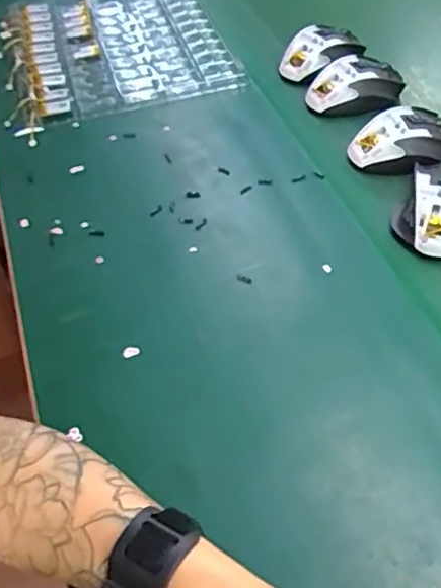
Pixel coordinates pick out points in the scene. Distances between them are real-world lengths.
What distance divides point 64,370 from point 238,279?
153mm

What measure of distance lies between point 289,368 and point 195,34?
512 millimetres

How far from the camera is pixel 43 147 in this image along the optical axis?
677mm

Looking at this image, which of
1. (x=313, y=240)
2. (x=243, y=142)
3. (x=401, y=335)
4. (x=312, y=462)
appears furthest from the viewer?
(x=243, y=142)

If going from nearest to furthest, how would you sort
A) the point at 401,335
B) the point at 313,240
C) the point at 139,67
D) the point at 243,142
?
the point at 401,335
the point at 313,240
the point at 243,142
the point at 139,67

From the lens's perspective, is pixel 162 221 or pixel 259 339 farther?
pixel 162 221

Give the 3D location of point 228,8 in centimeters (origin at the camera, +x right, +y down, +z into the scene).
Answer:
(1.6, -46.6, 99.4)

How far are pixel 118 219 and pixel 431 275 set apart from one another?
289 millimetres

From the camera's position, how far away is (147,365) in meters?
0.476

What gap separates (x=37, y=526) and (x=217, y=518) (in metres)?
0.107

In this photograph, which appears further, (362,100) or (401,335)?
(362,100)

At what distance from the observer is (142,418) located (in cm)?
44.9

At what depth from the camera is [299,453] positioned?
42.1 centimetres

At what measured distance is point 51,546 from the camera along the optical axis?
34.6cm

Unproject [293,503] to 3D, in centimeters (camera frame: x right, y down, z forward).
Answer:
(4.8, 13.4, 39.5)

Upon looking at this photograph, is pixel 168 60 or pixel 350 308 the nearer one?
pixel 350 308

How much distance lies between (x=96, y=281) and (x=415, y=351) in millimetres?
270

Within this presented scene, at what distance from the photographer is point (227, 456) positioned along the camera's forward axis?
1.394 feet

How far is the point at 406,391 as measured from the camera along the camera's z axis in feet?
1.444

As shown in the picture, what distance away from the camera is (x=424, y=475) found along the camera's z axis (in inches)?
15.56

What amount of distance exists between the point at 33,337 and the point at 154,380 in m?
0.107

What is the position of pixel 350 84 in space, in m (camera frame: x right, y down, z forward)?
(0.147, -0.236, 0.670)

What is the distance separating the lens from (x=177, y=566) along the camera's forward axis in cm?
31.2
